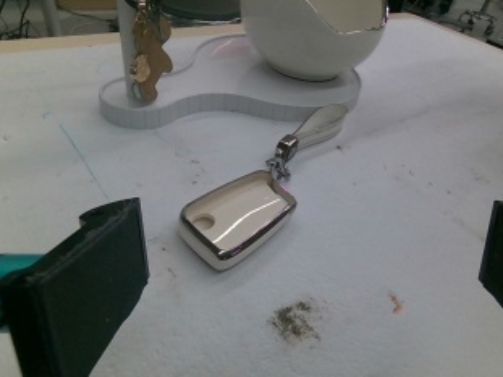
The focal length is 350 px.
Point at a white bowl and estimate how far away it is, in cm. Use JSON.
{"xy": [314, 36], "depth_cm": 28.4}
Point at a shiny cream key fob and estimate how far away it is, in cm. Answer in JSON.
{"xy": [236, 216], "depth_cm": 19.5}
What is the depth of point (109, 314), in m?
0.07
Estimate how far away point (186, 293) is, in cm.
16.8
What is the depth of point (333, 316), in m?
0.17
